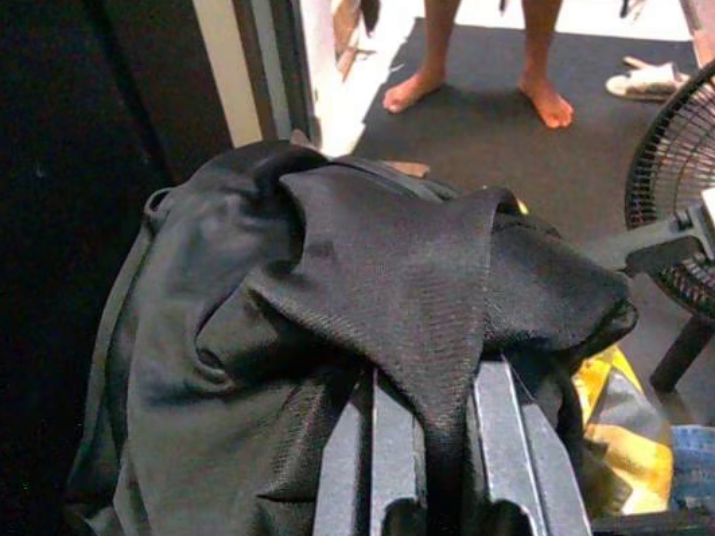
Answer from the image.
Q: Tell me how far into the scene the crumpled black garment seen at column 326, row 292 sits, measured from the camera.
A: 102 millimetres
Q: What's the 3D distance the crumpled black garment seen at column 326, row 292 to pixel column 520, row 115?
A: 1338 millimetres
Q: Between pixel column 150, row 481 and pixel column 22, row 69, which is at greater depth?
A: pixel column 22, row 69
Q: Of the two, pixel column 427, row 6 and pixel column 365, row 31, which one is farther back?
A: pixel column 365, row 31
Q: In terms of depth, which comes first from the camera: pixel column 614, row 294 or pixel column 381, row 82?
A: pixel column 614, row 294
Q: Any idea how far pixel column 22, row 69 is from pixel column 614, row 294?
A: 282 millimetres
